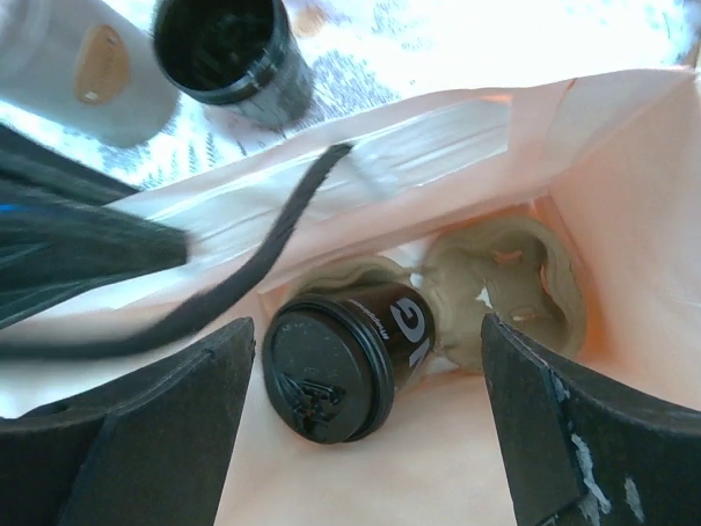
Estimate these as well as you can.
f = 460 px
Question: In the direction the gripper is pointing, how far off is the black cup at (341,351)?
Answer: 3.8 cm.

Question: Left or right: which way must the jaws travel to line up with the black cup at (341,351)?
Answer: Left.

